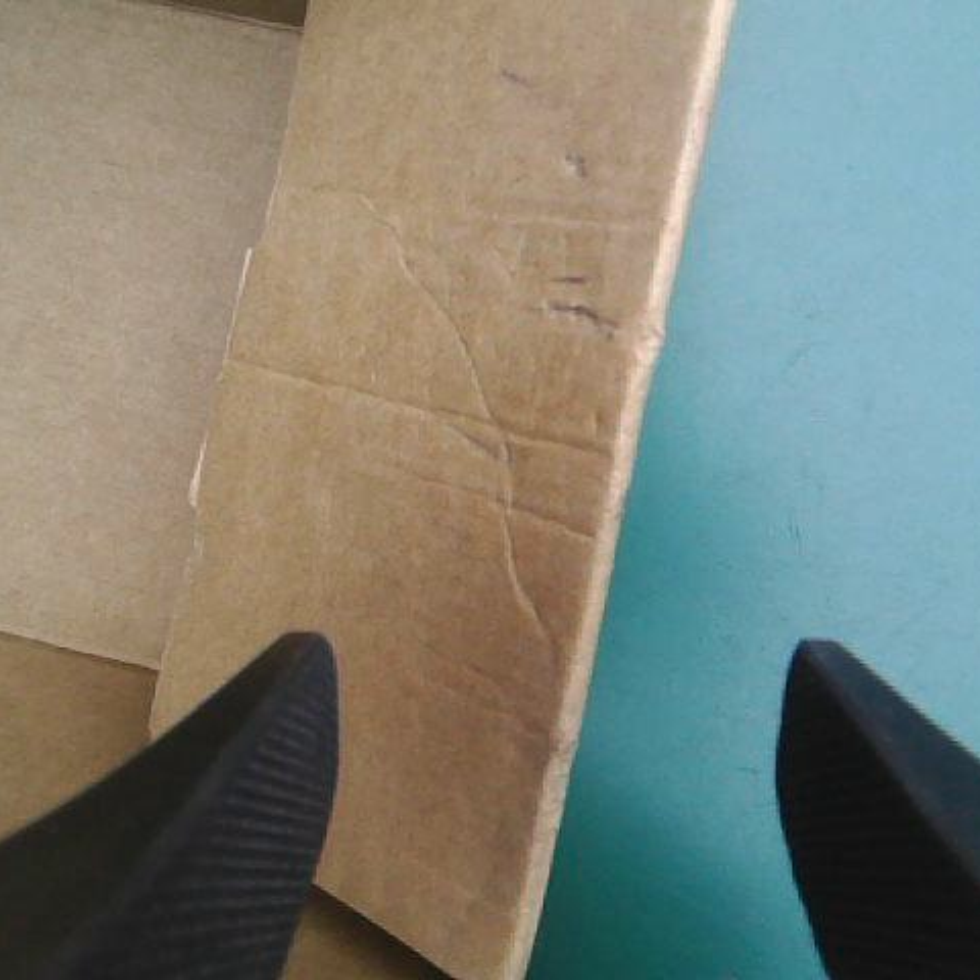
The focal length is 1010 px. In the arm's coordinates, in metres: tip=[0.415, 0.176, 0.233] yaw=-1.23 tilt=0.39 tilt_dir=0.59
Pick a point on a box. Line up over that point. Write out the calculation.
Box: at (170, 468)
Going straight down, the gripper lands at: (575, 659)
Gap right in the image ≈ -0.118 m
Gap up in the image ≈ 0.025 m
Image right, in the arm's axes = (cos(yaw), sin(yaw)) = (cos(-1.23), sin(-1.23)) = (0.334, -0.942)
Image up, in the arm's axes = (-sin(yaw), cos(yaw)) = (0.942, 0.334)
Move = gap right * image right + gap up * image up = -0.118 * (0.334, -0.942) + 0.025 * (0.942, 0.334) = (-0.016, 0.120) m
Target = tip + move = (0.415, 0.176) + (-0.016, 0.120) = (0.399, 0.296) m
Distance to move = sqrt((-0.016)^2 + 0.120^2) = 0.121 m
Lined up already (within 0.02 m)? 0.121 >= 0.02, so no
